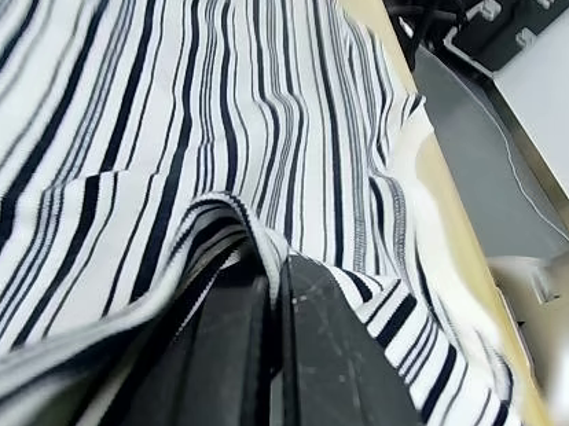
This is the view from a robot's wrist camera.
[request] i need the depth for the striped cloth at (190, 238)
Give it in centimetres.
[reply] 10.2 centimetres.
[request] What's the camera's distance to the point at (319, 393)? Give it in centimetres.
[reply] 5.5 centimetres.
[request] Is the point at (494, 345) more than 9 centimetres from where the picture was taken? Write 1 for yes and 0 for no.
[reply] 1
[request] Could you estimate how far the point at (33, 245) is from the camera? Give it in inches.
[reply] 3.6 inches.
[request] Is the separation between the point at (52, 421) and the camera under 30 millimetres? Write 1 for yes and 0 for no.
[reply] 0
